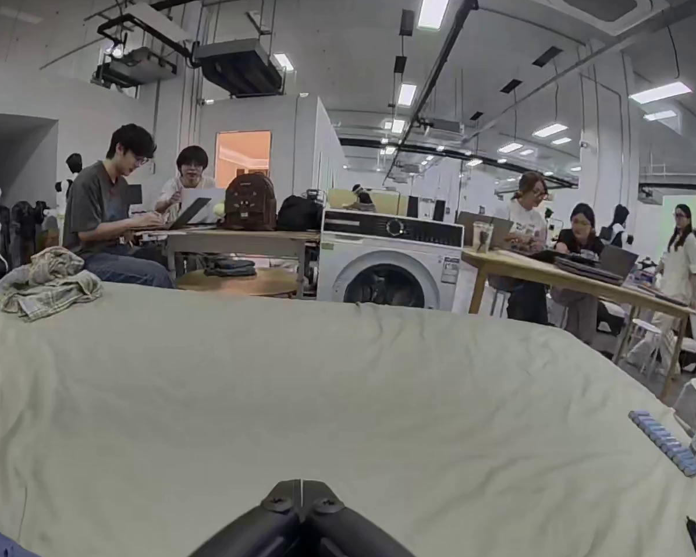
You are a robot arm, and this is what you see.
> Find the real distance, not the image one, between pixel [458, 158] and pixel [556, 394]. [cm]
790.0 cm
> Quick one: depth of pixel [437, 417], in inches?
17.0 in
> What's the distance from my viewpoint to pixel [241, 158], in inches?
237.6 in
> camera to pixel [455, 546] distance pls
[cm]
22.0 cm
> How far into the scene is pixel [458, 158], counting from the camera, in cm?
743.3 cm
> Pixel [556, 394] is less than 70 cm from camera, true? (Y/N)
Y
